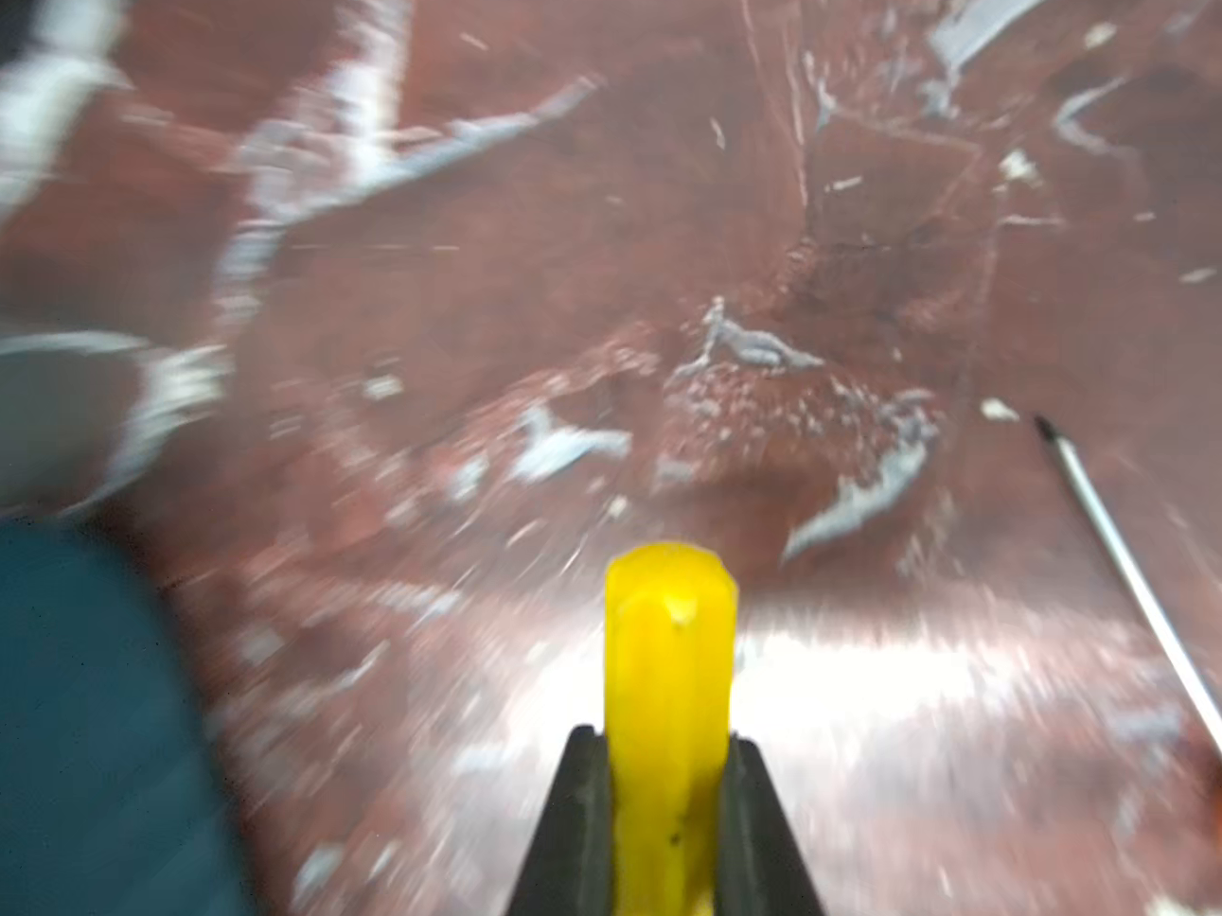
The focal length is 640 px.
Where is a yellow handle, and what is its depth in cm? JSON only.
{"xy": [671, 592], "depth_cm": 7.5}
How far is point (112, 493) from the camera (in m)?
0.154
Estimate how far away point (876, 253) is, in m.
0.117
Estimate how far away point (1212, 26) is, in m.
0.103
